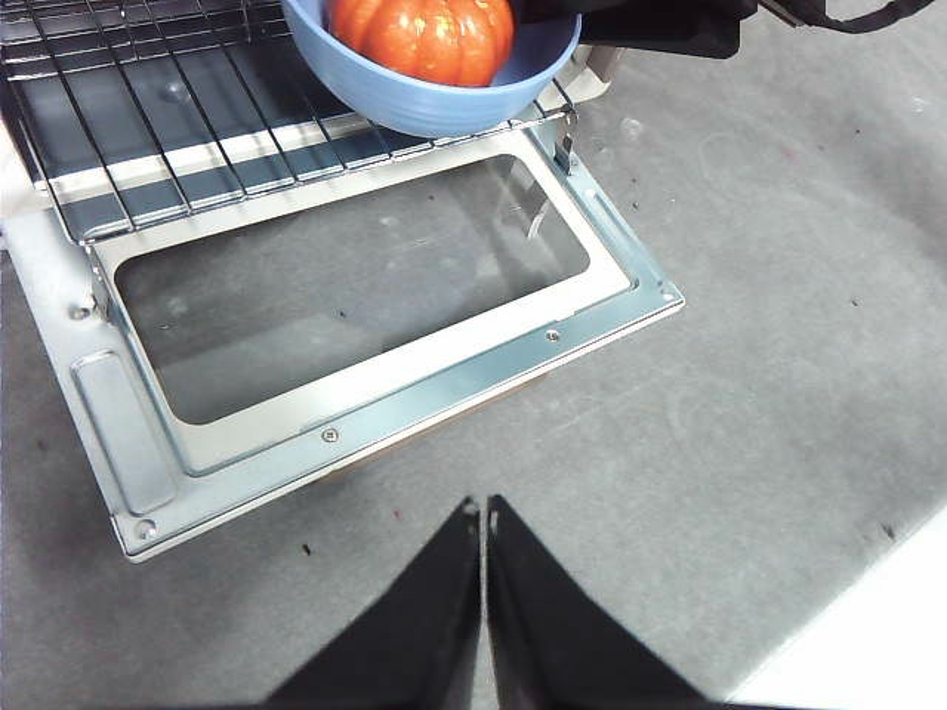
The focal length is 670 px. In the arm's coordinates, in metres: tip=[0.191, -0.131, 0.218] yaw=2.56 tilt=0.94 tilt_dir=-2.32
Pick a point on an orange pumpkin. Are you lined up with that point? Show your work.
Orange pumpkin: at (455, 43)
Where the gripper would land, going straight down: (387, 668)
Error right in the image ≈ -0.003 m
Error up in the image ≈ 0.207 m
Image right, in the arm's axes = (cos(yaw), sin(yaw)) = (cos(2.56), sin(2.56)) = (-0.836, 0.549)
Image up, in the arm's axes = (-sin(yaw), cos(yaw)) = (-0.549, -0.836)
Move = error right * image right + error up * image up = -0.003 * (-0.836, 0.549) + 0.207 * (-0.549, -0.836) = (-0.111, -0.175) m
New position = tip + move = (0.191, -0.131) + (-0.111, -0.175) = (0.080, -0.306) m
Length of the move = sqrt((-0.111)^2 + (-0.175)^2) = 0.207 m
Lined up (within 0.02 m)? 0.207 >= 0.02, so no
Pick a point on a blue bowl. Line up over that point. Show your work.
Blue bowl: at (416, 107)
Where the gripper would land, going straight down: (387, 668)
Error right in the image ≈ -0.016 m, after correcting for the viewing angle (in raw pixels, the point is right of the landing spot)
Error up in the image ≈ 0.182 m
Image right, in the arm's axes = (cos(yaw), sin(yaw)) = (cos(2.56), sin(2.56)) = (-0.836, 0.549)
Image up, in the arm's axes = (-sin(yaw), cos(yaw)) = (-0.549, -0.836)
Move = error right * image right + error up * image up = -0.016 * (-0.836, 0.549) + 0.182 * (-0.549, -0.836) = (-0.087, -0.161) m
New position = tip + move = (0.191, -0.131) + (-0.087, -0.161) = (0.104, -0.292) m
Length of the move = sqrt((-0.087)^2 + (-0.161)^2) = 0.183 m
Lined up before the move (within 0.02 m)? 0.183 >= 0.02, so no
